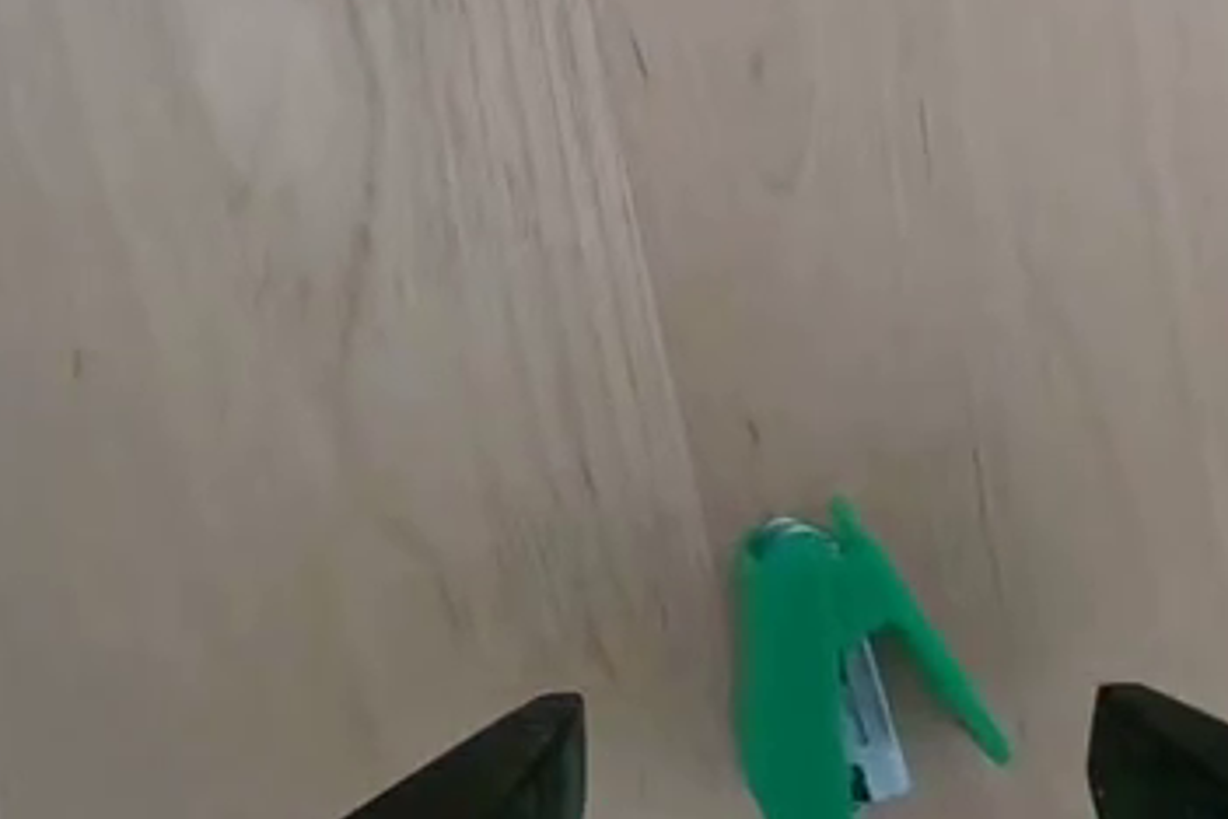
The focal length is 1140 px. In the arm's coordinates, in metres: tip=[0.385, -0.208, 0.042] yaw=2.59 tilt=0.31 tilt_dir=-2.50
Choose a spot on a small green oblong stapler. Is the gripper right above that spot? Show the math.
Small green oblong stapler: pixel (827, 596)
Spot straight below the gripper: (792, 681)
Error right in the image: about 0.005 m
Error up in the image: about 0.010 m
Image right, in the arm's axes = (cos(yaw), sin(yaw)) = (cos(2.59), sin(2.59)) = (-0.852, 0.524)
Image up, in the arm's axes = (-sin(yaw), cos(yaw)) = (-0.524, -0.852)
Move = error right * image right + error up * image up = 0.005 * (-0.852, 0.524) + 0.010 * (-0.524, -0.852) = (-0.010, -0.006) m
New position = tip + move = (0.385, -0.208) + (-0.010, -0.006) = (0.375, -0.214) m
Distance to move = sqrt((-0.010)^2 + (-0.006)^2) = 0.012 m
Lined up (within 0.02 m)? 0.012 < 0.02, so yes
